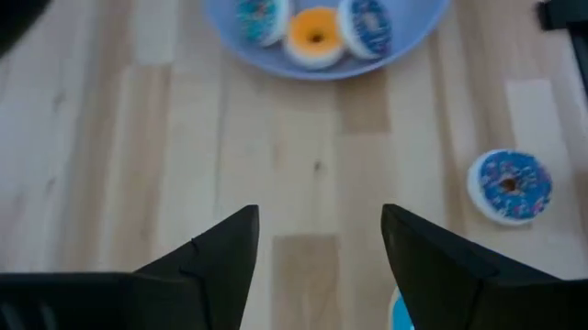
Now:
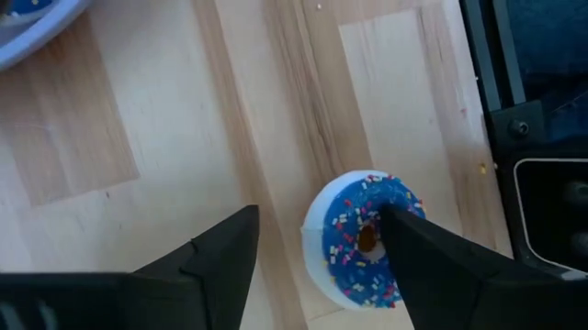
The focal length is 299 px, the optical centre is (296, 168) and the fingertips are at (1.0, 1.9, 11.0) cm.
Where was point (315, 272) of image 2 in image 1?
[473, 193]
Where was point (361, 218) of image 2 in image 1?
[505, 173]
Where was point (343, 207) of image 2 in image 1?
[492, 165]
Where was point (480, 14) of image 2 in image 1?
out of view
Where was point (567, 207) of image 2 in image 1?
out of view
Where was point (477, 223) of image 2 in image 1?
out of view
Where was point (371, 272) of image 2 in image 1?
[513, 200]
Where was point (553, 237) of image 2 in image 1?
out of view
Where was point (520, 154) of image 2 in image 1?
out of view
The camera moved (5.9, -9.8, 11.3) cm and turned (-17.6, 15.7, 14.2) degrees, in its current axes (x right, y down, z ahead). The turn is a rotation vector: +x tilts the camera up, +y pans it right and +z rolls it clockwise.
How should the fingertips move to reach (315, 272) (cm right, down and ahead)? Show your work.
Match in image 1: (473, 193)
Lens distortion: small
With the camera's turn undone = (473, 193) rotated by (17.6, -15.7, -14.2) degrees = (370, 71)
Shift in y = 71 - 272 = -201 px
Pixels from centre = 71 - 168 = -97 px
Depth = (focal length * move down - pixels from centre * move ahead) / shift = (299 * (-9.8) - (-97) * 11.3) / (-201) = (-2930.2 - (-1096.1)) / (-201) = -1834.1 / (-201) = 9.1 cm
Right of the camera = (x - centre x) * depth / focal length = (315 - 296) * 9.1 / 299 = 0.6 cm
Down from the camera = (y - centre y) * depth / focal length = (272 - 168) * 9.1 / 299 = 3.2 cm
From the fingertips = (right, down, depth) - fingertips = (0.6, 3.2, 9.1) - (1.0, 1.9, 11.0) = (-0.4, 1.3, -1.9) cm
Is that point where the fingertips would close? yes
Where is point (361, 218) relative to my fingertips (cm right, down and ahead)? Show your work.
Match in image 1: (505, 173)
Lens distortion: small
With the camera's turn undone = (505, 173) rotated by (17.6, -15.7, -14.2) degrees = (394, 46)
Shift in y = 46 - 218 = -172 px
Pixels from centre = 46 - 168 = -122 px
Depth = (focal length * move down - pixels from centre * move ahead) / shift = (299 * (-9.8) - (-122) * 11.3) / (-172) = (-2930.2 - (-1378.6)) / (-172) = -1551.6 / (-172) = 9.0 cm
Right of the camera = (x - centre x) * depth / focal length = (361 - 296) * 9.0 / 299 = 2.0 cm
Down from the camera = (y - centre y) * depth / focal length = (218 - 168) * 9.0 / 299 = 1.5 cm
From the fingertips = (right, down, depth) - fingertips = (2.0, 1.5, 9.0) - (1.0, 1.9, 11.0) = (1.0, -0.4, -2.0) cm
Is that point where the fingertips would close? maybe
